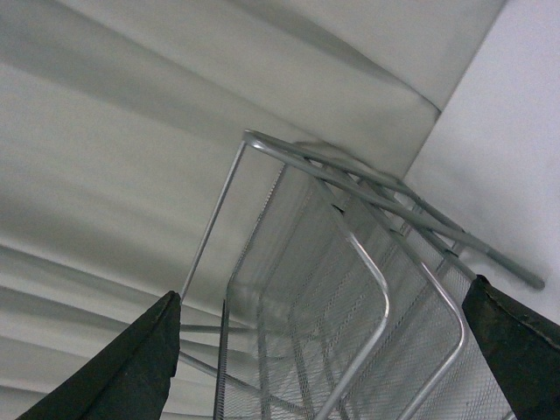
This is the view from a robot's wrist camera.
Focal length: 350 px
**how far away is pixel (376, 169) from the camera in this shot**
51.1 centimetres

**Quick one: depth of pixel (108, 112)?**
43.8 centimetres

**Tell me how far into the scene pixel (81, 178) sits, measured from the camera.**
46.6 centimetres

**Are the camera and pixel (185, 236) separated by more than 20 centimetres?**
yes

